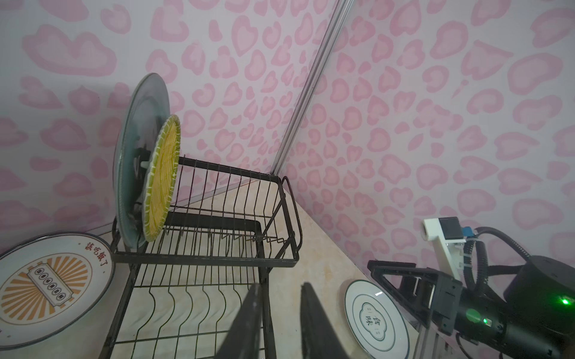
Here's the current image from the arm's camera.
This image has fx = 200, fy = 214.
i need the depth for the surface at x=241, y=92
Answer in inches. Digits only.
22.1
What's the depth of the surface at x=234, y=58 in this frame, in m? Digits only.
0.488
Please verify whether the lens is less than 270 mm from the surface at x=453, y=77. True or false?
False
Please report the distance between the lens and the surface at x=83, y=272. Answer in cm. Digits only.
41.9
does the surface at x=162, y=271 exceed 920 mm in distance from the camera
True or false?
False
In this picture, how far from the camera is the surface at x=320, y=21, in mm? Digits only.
593
